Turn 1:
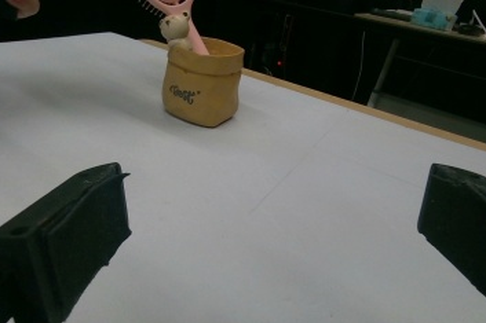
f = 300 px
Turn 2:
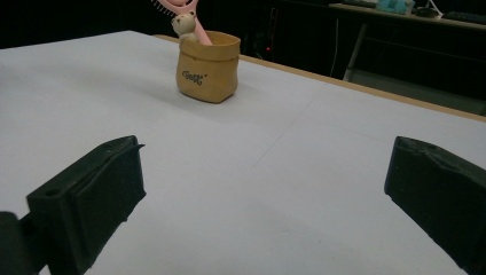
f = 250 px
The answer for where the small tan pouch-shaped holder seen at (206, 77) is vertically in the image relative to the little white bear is down.
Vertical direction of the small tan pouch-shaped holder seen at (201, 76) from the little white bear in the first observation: down
